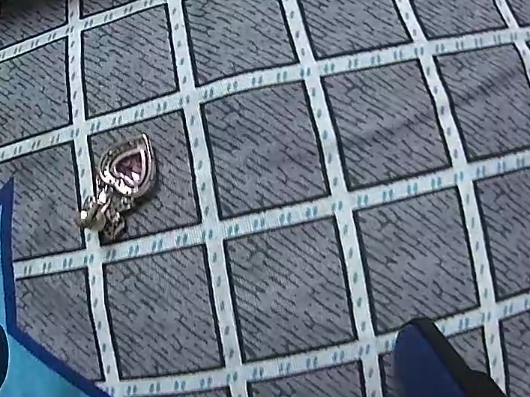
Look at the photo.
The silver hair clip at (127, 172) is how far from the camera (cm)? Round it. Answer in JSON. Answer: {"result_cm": 14}
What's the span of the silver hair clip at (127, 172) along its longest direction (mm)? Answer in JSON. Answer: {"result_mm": 34}
